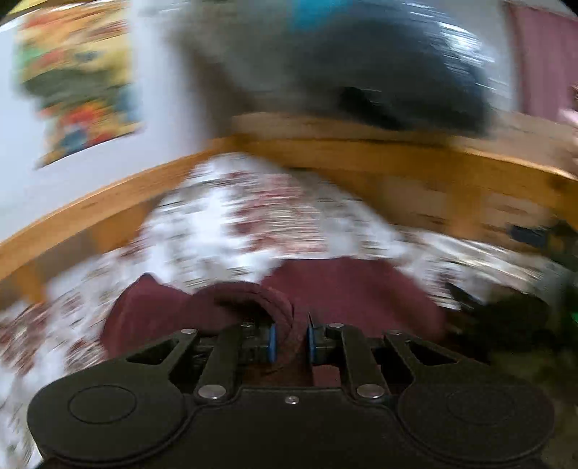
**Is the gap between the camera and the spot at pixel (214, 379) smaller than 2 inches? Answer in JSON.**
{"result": false}

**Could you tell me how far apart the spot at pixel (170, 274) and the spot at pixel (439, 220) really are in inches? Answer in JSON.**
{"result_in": 17}

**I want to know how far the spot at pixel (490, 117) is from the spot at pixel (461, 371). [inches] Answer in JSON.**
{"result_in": 12}

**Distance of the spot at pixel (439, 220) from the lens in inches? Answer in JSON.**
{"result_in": 16}

